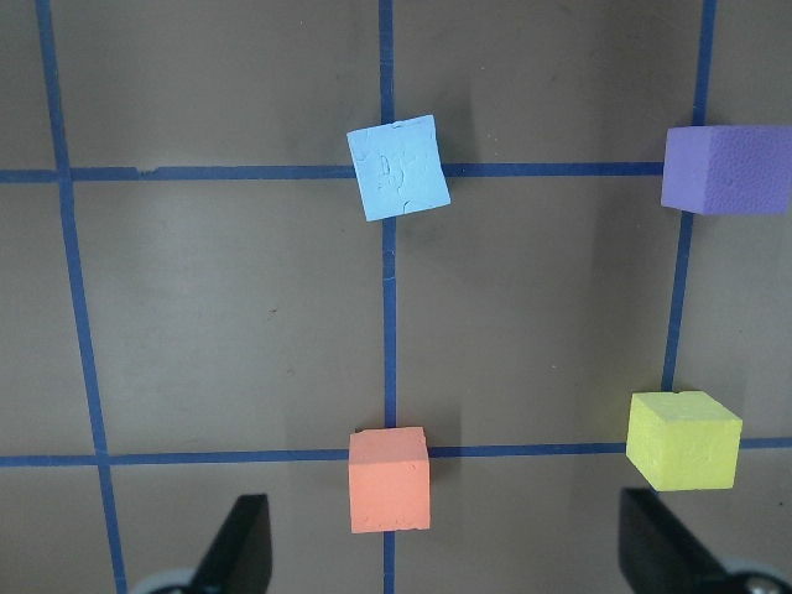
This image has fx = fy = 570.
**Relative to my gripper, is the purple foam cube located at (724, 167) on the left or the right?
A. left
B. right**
B

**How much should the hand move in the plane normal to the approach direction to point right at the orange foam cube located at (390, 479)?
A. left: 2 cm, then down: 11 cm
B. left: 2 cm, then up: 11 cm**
A

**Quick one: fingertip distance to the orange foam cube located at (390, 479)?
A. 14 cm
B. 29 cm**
B

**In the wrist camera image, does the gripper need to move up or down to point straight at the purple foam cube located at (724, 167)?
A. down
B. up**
B

